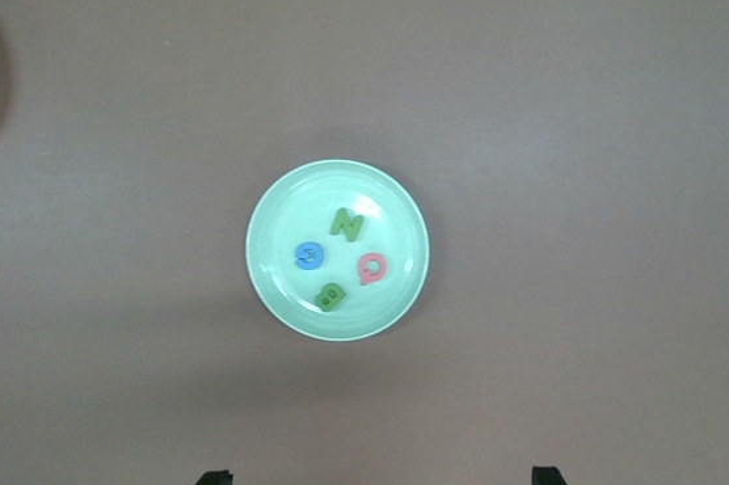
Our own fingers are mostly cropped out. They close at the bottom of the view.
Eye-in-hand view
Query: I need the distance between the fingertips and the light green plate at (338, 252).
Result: About 43.0 centimeters from the light green plate.
